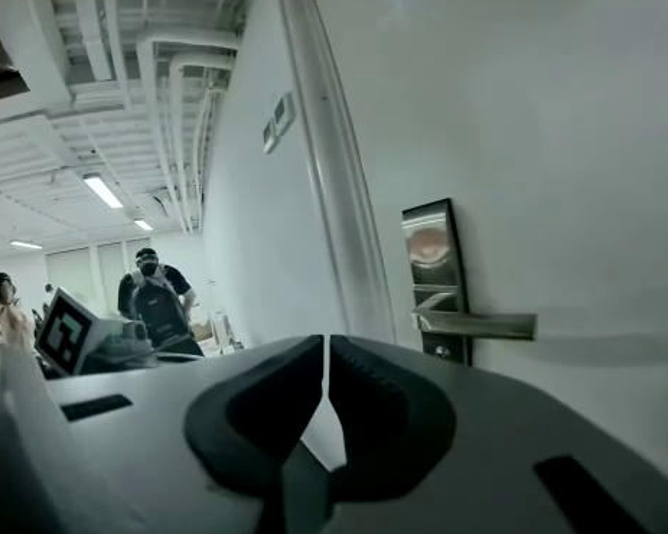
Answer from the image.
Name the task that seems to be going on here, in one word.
Opening
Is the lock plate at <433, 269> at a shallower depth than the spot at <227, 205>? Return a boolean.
true
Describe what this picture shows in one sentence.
A dark two-fingered gripper is in front of a pale door with a metal lever handle, while people stand in a white room with exposed ceiling pipes in the background on the left.
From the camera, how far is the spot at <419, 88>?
0.207 m
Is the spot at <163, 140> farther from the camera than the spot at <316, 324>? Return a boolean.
true
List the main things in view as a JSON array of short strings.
["gripper", "door", "door handle", "lock plate", "door frame", "wall switches", "white wall", "black-and-white square marker", "people", "ceiling pipes", "ceiling lights"]
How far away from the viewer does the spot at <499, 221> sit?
0.189 m
